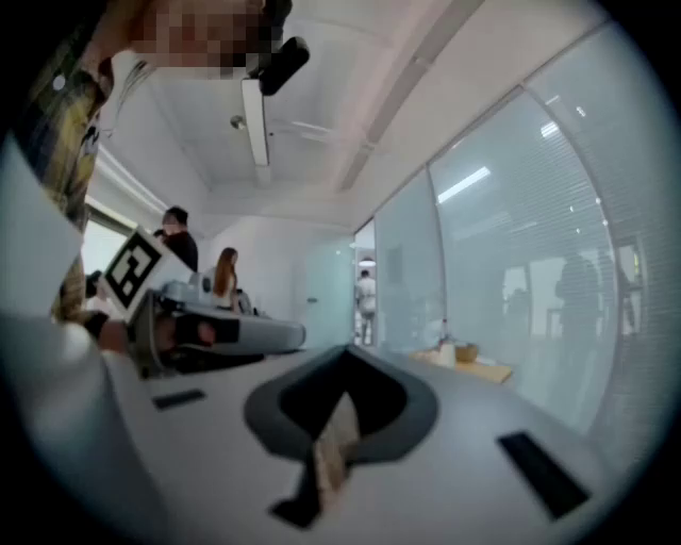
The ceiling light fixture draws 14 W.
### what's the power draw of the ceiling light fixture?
14 W

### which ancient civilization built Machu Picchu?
The Inca

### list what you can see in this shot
Several people, a black-and-white square marker, glass partition walls, ceiling lights, an open doorway and part of a gripper.

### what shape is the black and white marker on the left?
Square

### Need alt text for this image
Fisheye view from a gripper in a bright white room with people on the left and glass partitions on the right.

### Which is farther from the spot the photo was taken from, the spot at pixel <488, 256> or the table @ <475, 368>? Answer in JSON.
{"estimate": "spot at pixel <488, 256>"}

